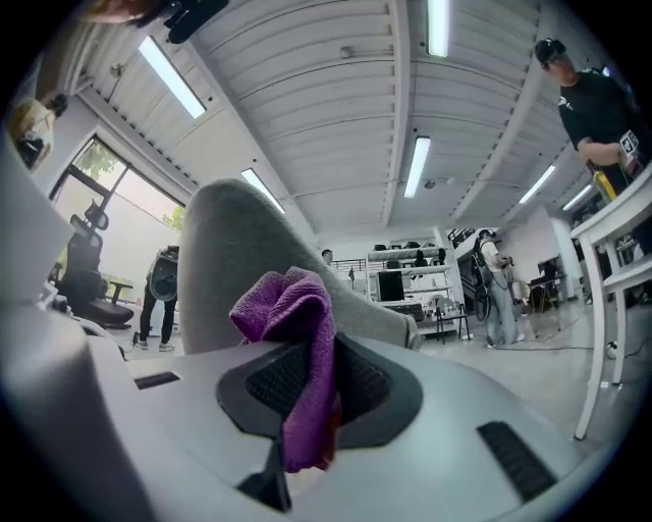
larger camera distance pixel (284,133) or pixel (410,185): pixel (410,185)
less depth (pixel (354,197) vs pixel (377,277)): pixel (377,277)
pixel (193,166) z-depth (metres): 2.11
depth at pixel (337,170) (metres): 2.55
pixel (313,162) depth (from camera) (metres): 2.38
